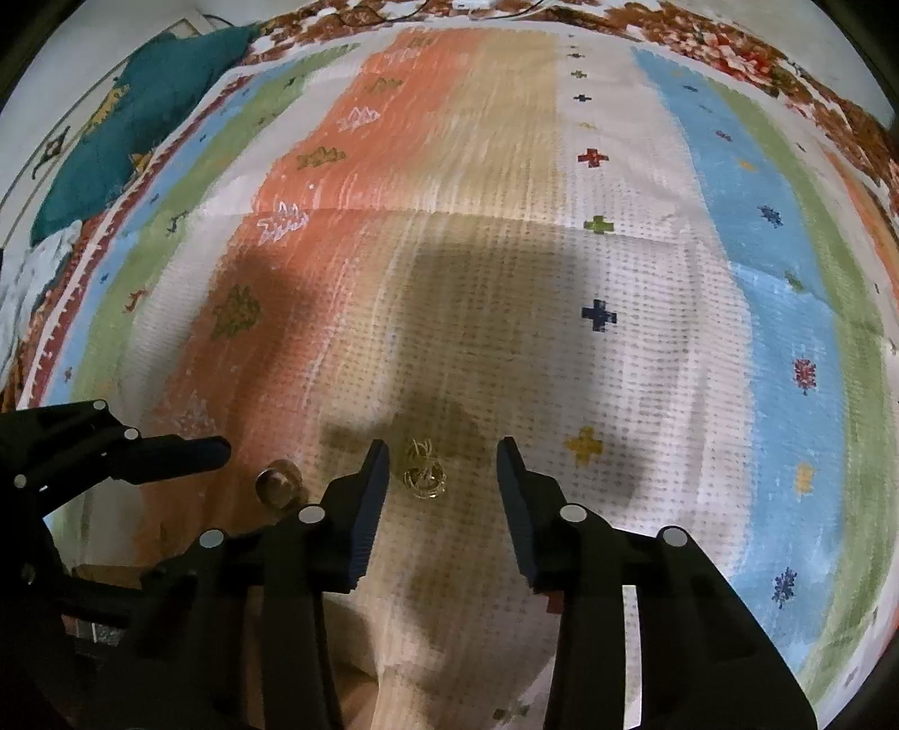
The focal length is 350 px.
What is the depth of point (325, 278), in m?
0.17
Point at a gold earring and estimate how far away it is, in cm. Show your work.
Position in the image: (423, 470)
Endpoints: (404, 469), (443, 469)
Size in pixels = 443 − 404 = 39 px
Physical size ≈ 1.5 cm
Depth = focal length × physical size ÷ size in pixels = 350 × 1.5 ÷ 39 = 13.5 cm
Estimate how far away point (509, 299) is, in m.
0.15
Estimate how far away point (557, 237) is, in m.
0.16
